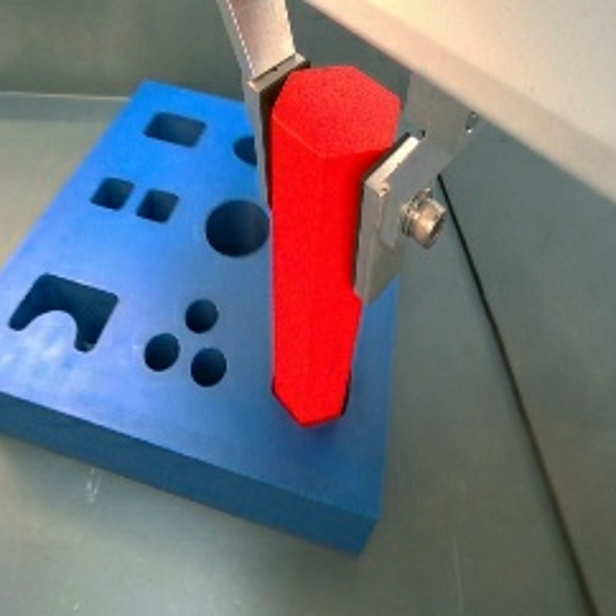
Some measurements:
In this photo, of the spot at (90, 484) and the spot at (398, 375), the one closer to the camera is the spot at (90, 484).
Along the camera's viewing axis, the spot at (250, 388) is 20 centimeters out.
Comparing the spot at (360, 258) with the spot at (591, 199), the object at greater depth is the spot at (591, 199).
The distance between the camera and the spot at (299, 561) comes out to 21 centimeters.
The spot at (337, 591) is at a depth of 21 centimeters.
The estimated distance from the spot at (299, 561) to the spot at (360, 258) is 15 centimeters.
